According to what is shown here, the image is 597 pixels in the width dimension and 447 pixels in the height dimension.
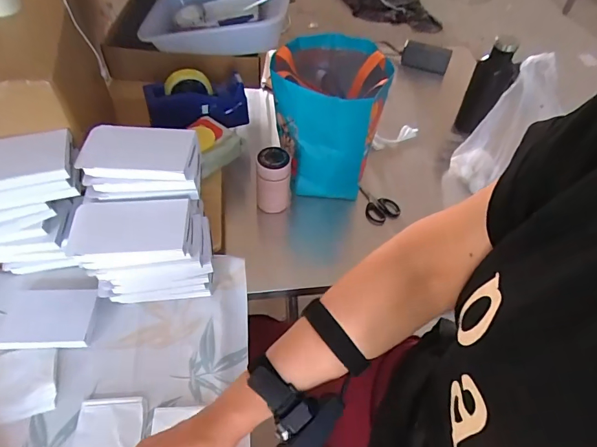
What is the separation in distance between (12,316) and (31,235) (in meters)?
0.124

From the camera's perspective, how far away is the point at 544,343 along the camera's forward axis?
221 millimetres

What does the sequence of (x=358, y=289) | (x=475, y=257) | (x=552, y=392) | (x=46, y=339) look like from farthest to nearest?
(x=46, y=339) → (x=358, y=289) → (x=475, y=257) → (x=552, y=392)

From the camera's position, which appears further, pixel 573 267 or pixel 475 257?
pixel 475 257

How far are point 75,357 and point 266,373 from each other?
0.375 meters

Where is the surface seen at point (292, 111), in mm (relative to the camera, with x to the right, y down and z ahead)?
(-13, -202, 731)

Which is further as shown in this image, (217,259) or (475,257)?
(217,259)

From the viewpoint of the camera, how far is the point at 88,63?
726 millimetres

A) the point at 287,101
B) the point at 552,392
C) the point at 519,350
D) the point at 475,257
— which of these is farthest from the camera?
the point at 287,101

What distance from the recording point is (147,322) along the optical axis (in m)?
0.610

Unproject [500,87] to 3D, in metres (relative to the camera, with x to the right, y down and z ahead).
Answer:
(0.453, -0.305, 0.926)

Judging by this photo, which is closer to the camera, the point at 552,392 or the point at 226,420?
the point at 552,392

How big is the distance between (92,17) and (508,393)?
3.843ft

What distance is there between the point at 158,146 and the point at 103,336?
0.296m

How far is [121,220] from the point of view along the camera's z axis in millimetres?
550

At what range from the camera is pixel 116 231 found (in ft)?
1.754

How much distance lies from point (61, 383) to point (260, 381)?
371 millimetres

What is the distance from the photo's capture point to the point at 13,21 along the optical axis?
627 mm

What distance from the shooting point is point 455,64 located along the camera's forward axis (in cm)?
122.1

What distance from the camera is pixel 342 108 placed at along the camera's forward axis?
68.3cm

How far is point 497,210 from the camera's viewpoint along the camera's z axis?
299 millimetres

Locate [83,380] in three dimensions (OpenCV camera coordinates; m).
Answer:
(-0.301, 0.218, 0.559)

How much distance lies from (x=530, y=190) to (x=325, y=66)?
0.650 meters
